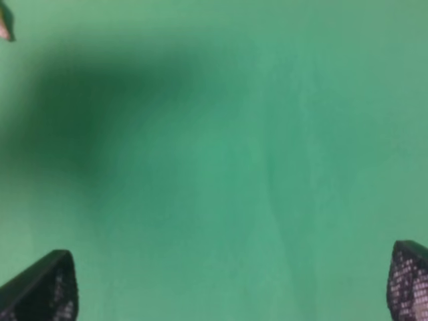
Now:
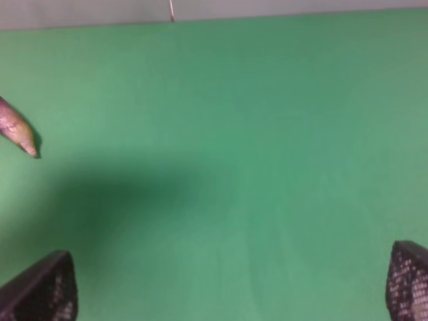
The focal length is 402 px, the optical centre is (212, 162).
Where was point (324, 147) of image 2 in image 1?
[359, 17]
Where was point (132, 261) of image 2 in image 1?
[132, 167]
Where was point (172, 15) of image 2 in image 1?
out of view
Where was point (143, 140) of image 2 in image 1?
[134, 14]
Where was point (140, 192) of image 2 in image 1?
[135, 83]
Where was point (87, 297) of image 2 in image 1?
[86, 206]
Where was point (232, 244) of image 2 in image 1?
[243, 146]
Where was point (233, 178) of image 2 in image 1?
[245, 63]
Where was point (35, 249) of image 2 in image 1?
[24, 152]
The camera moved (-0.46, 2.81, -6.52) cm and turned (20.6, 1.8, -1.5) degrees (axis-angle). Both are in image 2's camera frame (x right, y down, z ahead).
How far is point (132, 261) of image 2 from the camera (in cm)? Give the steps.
In image 1: (132, 167)
Lens distortion: small
Without the rotation = (132, 167) rotated by (-20.6, -1.8, 1.5) degrees = (110, 317)
Shift in y = 317 - 261 = 56 px
Pixels from centre = 317 - 162 = 155 px
Depth = (focal length × move down - pixels from centre × move ahead) / shift = (402 × 2.81 - 155 × (-6.52)) / 56 = (1129.62 - (-1010.6)) / 56 = 2140.22 / 56 = 38.2 cm
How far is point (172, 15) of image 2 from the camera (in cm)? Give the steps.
In image 1: out of view, so can't triangulate
Estimated depth ≈ 65.0 cm
